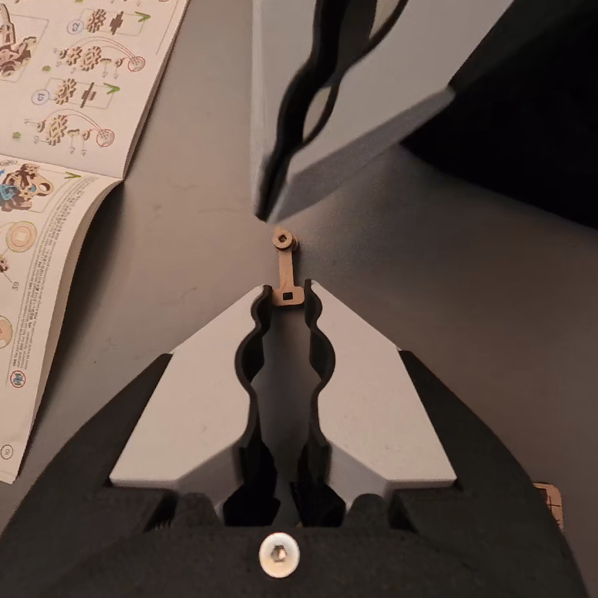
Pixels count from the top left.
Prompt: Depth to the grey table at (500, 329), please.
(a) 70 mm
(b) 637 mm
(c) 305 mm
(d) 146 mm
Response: d

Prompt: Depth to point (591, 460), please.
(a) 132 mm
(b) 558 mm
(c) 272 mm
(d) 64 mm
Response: a

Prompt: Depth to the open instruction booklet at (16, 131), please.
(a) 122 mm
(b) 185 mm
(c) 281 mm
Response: b

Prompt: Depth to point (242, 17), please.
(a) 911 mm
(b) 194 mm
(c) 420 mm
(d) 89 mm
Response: b

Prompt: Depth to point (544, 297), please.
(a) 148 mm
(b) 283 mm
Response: a

